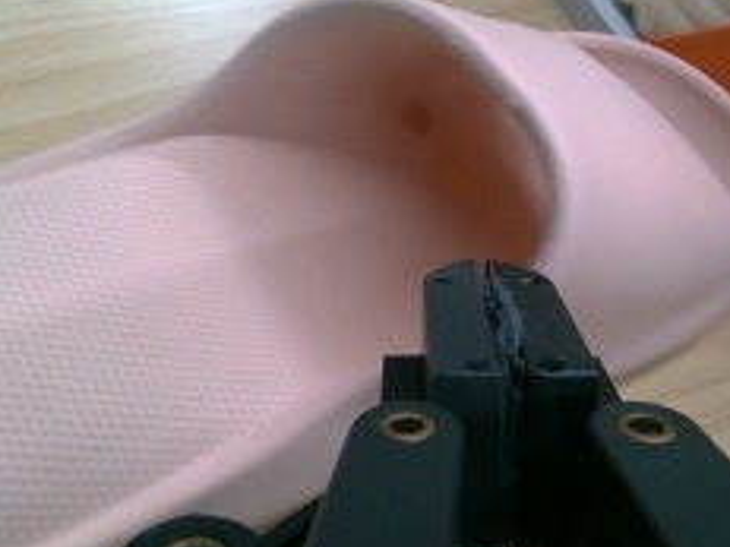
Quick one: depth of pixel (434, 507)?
Close to 6 cm.
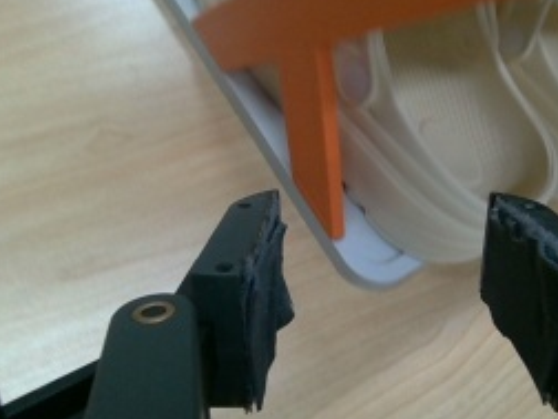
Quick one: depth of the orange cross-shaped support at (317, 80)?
Close to 19 cm.
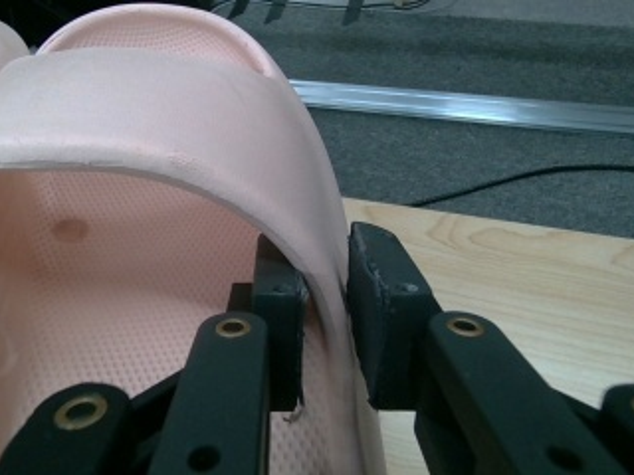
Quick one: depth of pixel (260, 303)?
Close to 8 cm.
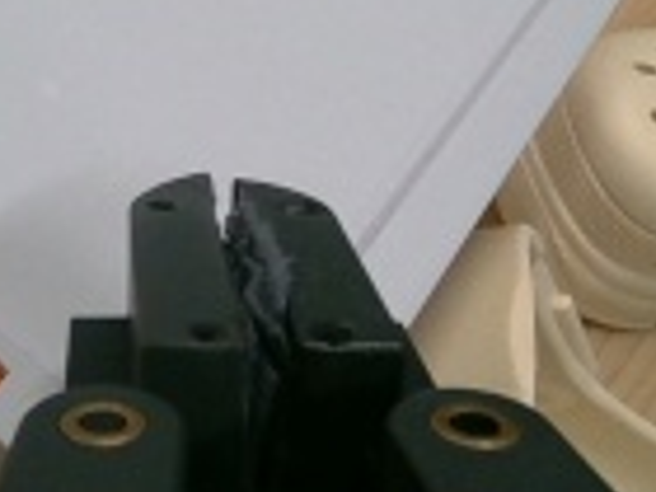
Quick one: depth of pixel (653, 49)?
Close to 37 cm.
